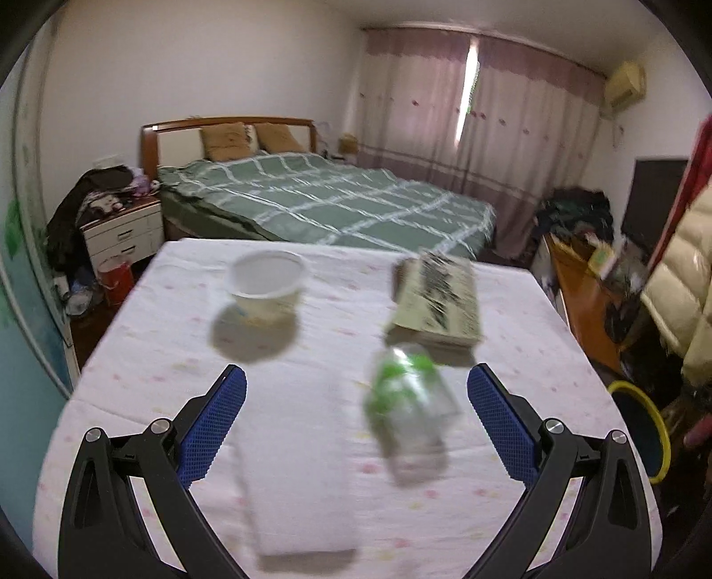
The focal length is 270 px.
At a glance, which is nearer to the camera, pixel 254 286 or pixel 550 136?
pixel 254 286

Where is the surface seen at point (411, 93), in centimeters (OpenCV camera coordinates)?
(69.1, -236.1, 254.7)

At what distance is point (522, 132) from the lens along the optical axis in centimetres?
211.5

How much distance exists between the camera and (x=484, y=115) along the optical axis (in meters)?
2.26

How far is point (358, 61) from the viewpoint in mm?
2623

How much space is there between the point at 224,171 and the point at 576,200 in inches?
114.15

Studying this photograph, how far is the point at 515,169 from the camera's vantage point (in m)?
2.34

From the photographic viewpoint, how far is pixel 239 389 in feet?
0.33

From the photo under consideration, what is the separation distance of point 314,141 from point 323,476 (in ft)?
10.80

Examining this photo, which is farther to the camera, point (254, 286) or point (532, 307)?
point (532, 307)

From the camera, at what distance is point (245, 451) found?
0.531 feet

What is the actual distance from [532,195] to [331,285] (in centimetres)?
296.5

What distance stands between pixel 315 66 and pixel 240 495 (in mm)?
3473

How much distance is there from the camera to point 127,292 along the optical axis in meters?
1.24

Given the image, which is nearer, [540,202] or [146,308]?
[146,308]

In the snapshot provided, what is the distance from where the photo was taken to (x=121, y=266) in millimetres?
1163

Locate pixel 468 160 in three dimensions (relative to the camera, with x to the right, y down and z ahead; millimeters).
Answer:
(1275, -1482, 2584)
